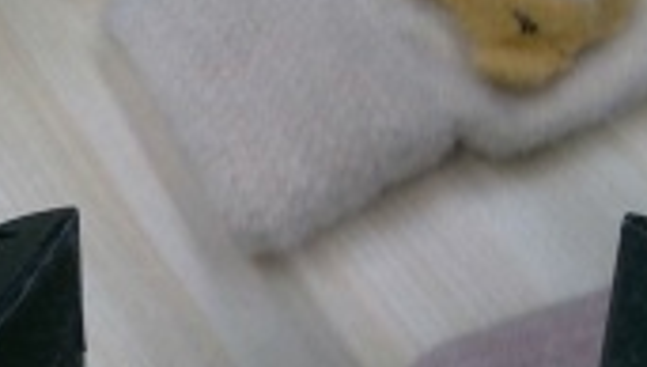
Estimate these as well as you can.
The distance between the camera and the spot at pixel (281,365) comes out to 16.3 cm.
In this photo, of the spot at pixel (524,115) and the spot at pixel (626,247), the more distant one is the spot at pixel (524,115).
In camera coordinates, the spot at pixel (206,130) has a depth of 17.0 cm.
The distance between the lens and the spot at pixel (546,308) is 15.0 cm.
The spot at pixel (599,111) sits 18.1 cm from the camera.
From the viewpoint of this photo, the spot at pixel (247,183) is 16.5 cm away.
